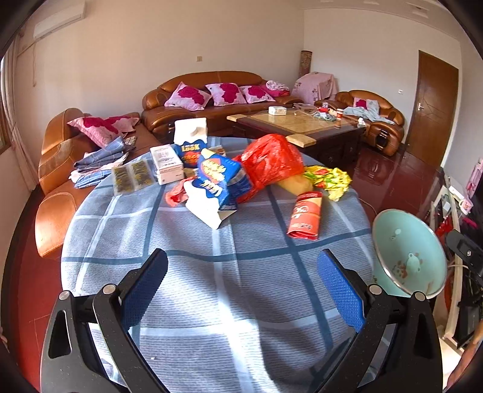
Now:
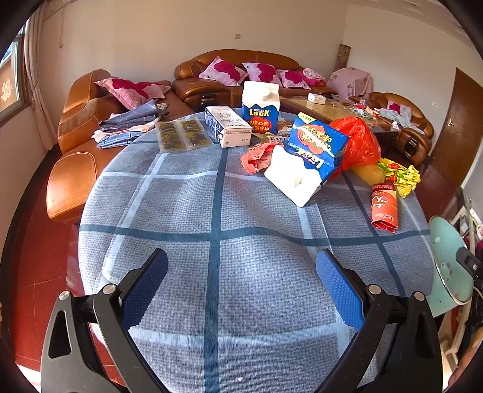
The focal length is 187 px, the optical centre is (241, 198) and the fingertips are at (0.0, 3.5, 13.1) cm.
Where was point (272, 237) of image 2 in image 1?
[180, 257]
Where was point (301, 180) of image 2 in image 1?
[207, 207]
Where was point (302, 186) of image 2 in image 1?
[209, 212]
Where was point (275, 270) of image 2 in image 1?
[178, 281]
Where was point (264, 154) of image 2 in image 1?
[183, 188]
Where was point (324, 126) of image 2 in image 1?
[220, 158]
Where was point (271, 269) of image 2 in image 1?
[175, 281]
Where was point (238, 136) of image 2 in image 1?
[172, 173]
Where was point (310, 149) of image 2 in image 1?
[211, 180]
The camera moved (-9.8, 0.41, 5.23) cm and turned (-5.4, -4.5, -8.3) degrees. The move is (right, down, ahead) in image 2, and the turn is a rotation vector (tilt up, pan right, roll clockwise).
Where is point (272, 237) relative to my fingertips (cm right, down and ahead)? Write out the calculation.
In image 1: (180, 257)
Lens distortion: too large to triangulate
Estimated depth ≈ 18.1 cm
Right of the camera = (x - centre x) · depth / focal length = (272 - 241) · 18.1 / 187 = 3.0 cm
Down from the camera = (y - centre y) · depth / focal length = (237 - 198) · 18.1 / 187 = 3.8 cm
From the fingertips = (right, down, depth) - fingertips = (3.0, 3.8, 18.1) - (0.0, 3.5, 13.1) = (3.0, 0.3, 5.0) cm
Would closing now pinch that exact spot? no
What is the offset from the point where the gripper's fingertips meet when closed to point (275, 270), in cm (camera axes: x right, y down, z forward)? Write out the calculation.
In image 1: (178, 281)
Lens distortion: too large to triangulate
Estimated depth ≈ 15.5 cm
Right of the camera ≈ 3.0 cm
Down from the camera ≈ 6.3 cm
From the fingertips = (right, down, depth) - fingertips = (3.0, 6.3, 15.5) - (0.0, 3.5, 13.1) = (3.0, 2.8, 2.4) cm
Would closing now pinch that exact spot? no
